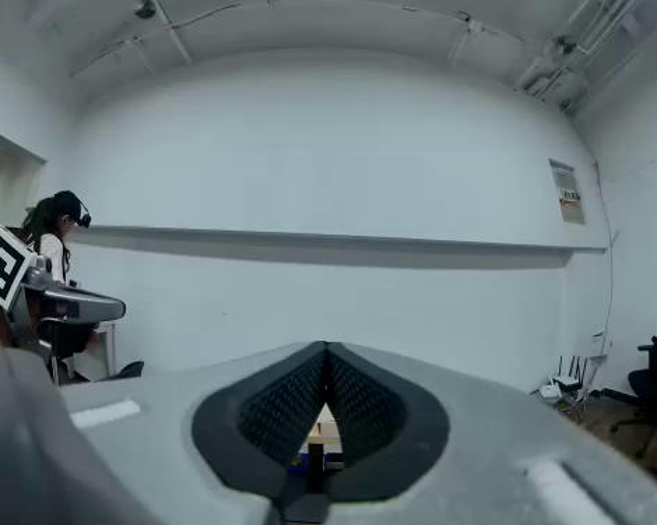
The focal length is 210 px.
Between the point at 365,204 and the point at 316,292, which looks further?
the point at 316,292

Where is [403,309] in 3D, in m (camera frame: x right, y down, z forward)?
(0.452, 0.290, 1.238)

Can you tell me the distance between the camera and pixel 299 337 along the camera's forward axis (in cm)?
123.8

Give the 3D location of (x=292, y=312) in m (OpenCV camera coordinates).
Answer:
(-0.213, 0.299, 1.249)

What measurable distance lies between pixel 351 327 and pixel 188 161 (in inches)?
58.99

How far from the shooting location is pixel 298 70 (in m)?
1.195

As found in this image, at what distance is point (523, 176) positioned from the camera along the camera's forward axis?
112.7cm

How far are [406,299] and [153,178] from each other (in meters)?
1.878

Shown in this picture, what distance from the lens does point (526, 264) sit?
1.236 meters

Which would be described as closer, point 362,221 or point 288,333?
point 362,221

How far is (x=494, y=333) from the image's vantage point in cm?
121.4

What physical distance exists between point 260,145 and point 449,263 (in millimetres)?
1406

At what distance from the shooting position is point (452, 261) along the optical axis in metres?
1.248

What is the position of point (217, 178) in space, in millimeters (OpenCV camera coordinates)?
(-685, -506, 1142)

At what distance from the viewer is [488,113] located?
116.3 cm

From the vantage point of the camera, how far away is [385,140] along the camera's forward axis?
114.7 centimetres

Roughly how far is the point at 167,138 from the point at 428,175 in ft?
6.030

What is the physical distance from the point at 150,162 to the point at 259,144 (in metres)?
0.870

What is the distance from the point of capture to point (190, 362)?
1239 millimetres

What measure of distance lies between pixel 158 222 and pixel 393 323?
1.606m
